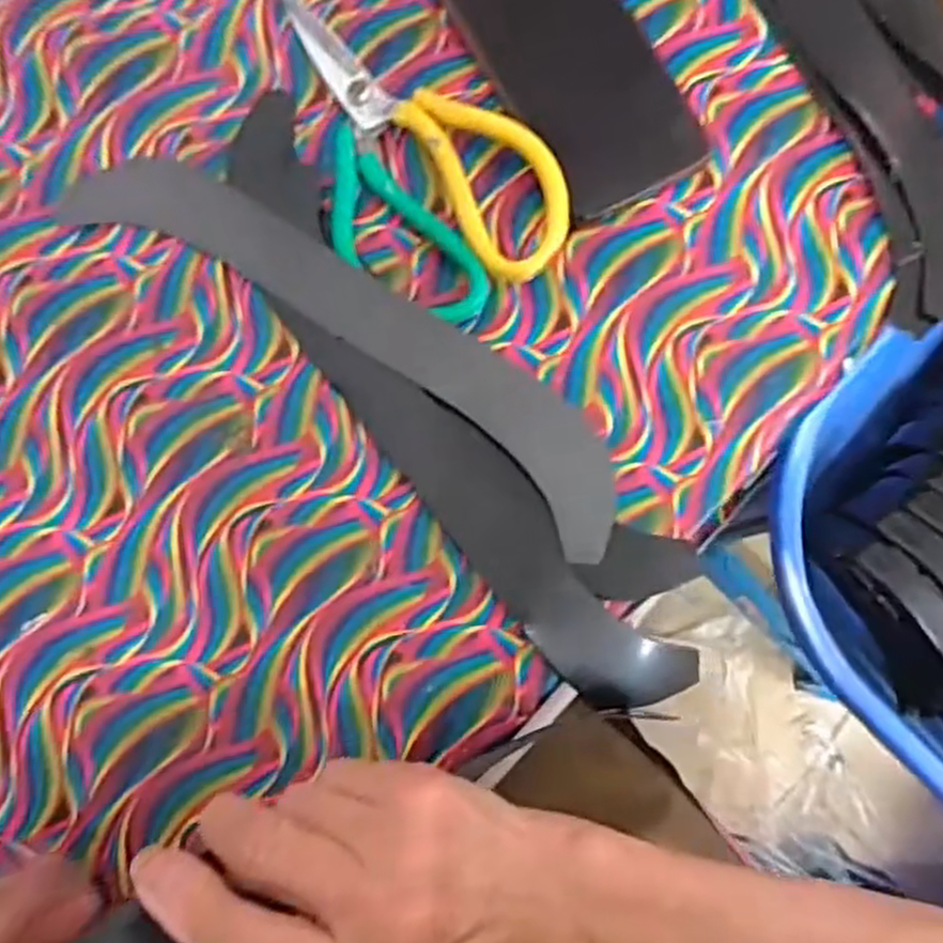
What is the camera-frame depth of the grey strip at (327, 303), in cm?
38.2
